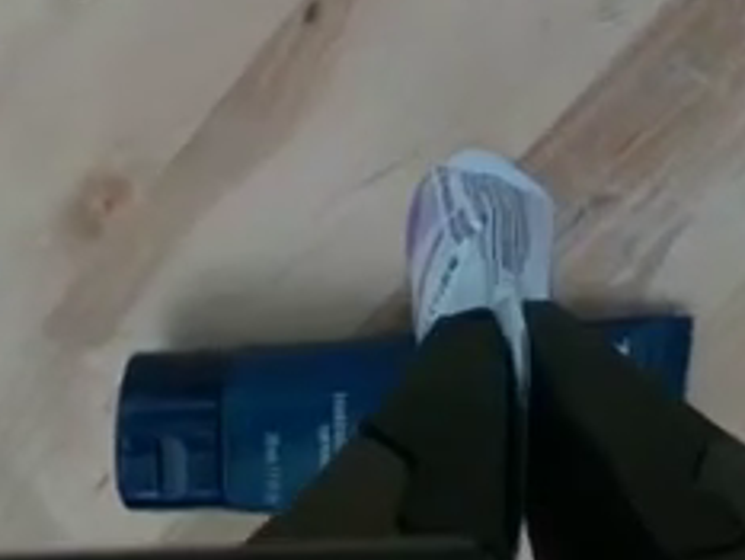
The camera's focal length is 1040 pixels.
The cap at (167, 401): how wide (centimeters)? Something like 1.9 cm.
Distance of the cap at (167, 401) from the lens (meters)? That's 0.185 m.
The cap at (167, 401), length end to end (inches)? Looks like 1.1 in.
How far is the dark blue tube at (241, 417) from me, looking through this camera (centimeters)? It's 18.3 cm away.
